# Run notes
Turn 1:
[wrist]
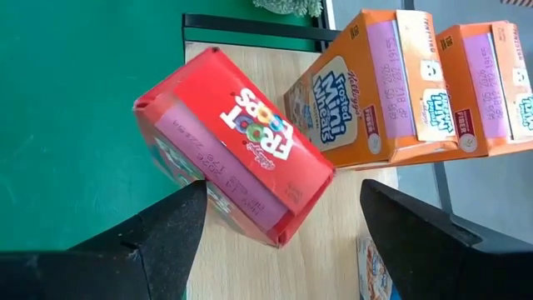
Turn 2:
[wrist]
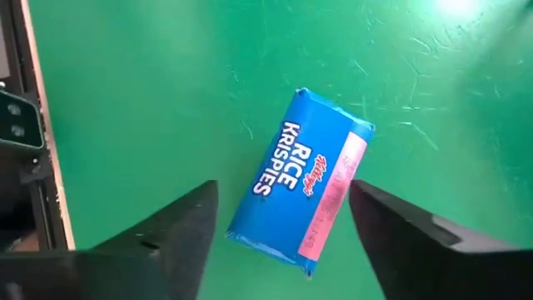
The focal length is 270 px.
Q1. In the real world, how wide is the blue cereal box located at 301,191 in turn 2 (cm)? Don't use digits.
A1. four centimetres

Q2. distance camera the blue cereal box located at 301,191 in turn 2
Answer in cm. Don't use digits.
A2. eleven centimetres

